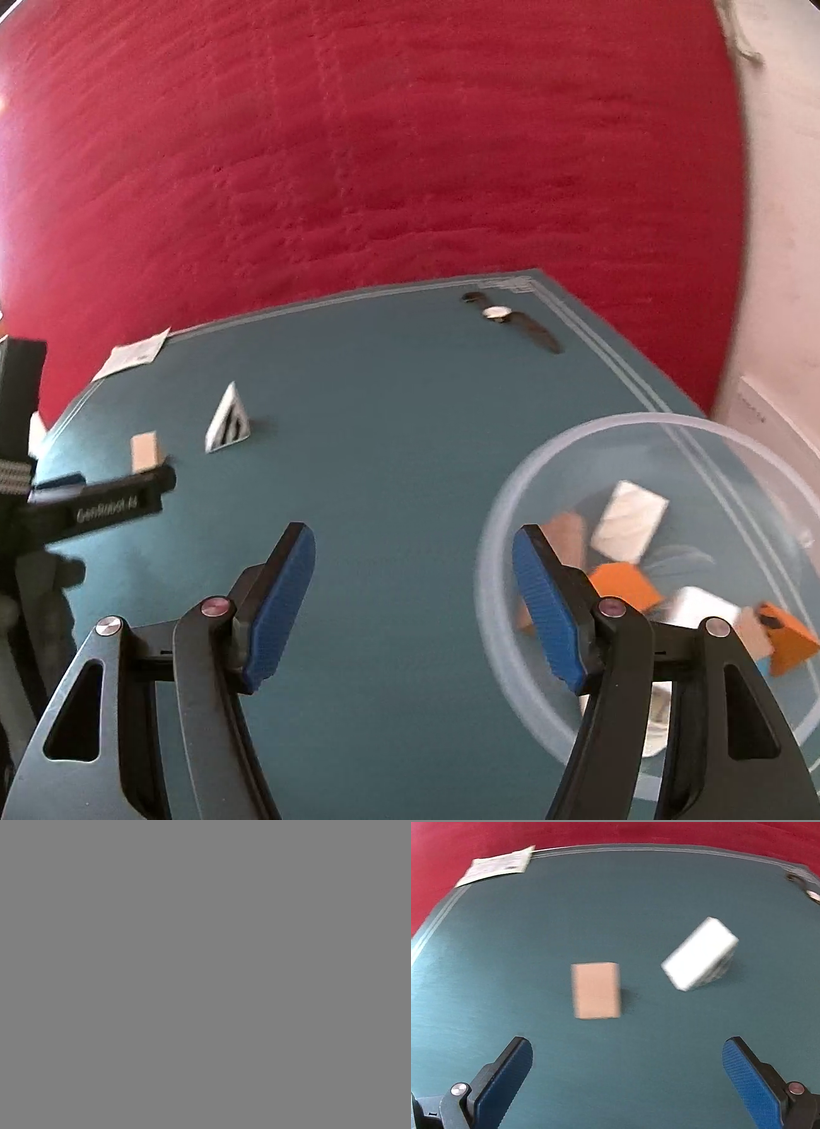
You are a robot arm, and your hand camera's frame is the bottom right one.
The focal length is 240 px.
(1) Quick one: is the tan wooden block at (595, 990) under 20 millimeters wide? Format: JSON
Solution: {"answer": false}
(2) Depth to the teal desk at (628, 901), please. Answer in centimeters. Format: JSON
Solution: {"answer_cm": 27.1}
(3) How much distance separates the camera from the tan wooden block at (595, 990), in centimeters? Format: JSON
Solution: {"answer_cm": 16.5}
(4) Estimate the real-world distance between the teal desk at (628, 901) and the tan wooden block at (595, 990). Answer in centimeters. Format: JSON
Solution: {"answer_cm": 14.5}
